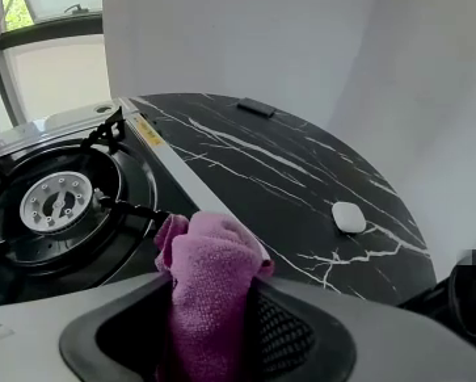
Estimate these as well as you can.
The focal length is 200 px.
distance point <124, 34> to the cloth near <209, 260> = 84cm
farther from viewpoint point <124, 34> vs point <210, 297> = point <124, 34>
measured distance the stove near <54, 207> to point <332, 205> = 38cm
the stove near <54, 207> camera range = 13cm
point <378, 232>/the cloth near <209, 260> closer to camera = the cloth near <209, 260>
